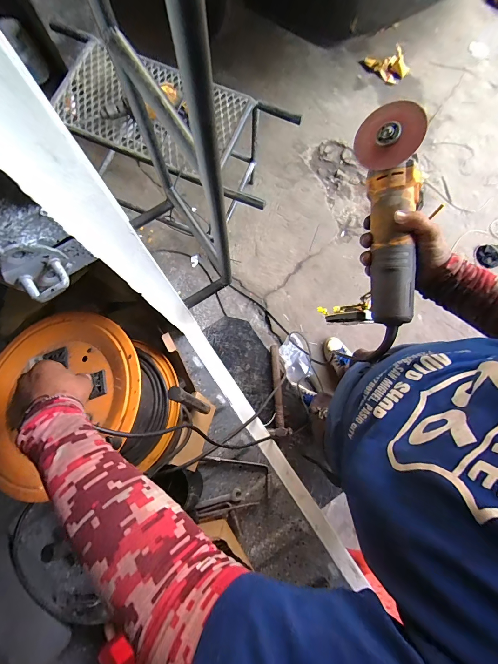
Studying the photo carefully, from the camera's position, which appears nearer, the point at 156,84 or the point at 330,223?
the point at 156,84

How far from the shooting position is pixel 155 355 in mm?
645

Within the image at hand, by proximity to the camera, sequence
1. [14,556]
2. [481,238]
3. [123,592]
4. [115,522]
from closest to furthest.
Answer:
1. [123,592]
2. [115,522]
3. [14,556]
4. [481,238]

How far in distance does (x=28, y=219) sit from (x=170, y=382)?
18.05 inches

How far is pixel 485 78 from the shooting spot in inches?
66.32

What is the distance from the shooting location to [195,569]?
0.752 ft

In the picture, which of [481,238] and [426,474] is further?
[481,238]

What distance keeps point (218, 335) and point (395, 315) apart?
27.66 inches

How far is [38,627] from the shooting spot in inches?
19.89

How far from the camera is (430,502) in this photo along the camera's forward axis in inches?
8.24

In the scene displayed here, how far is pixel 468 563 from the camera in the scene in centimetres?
16.8

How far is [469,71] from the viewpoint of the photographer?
1.678 metres

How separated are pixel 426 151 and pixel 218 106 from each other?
1168mm

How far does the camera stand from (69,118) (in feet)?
3.548

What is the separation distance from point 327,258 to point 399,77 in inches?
45.03

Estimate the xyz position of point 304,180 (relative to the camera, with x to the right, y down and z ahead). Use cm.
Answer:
(29.0, -79.7, 157.0)

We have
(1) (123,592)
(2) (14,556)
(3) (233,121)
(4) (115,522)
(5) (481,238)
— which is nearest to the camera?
(1) (123,592)

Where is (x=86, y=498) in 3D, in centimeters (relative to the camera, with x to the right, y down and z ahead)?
(-14.0, 14.3, 25.7)

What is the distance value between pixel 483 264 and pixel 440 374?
1.543m

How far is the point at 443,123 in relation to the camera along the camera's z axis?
1596 millimetres

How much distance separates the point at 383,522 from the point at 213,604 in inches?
5.43

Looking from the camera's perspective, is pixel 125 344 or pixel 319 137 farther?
pixel 319 137

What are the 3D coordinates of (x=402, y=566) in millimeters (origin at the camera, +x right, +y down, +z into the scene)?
(102, 156, 199)
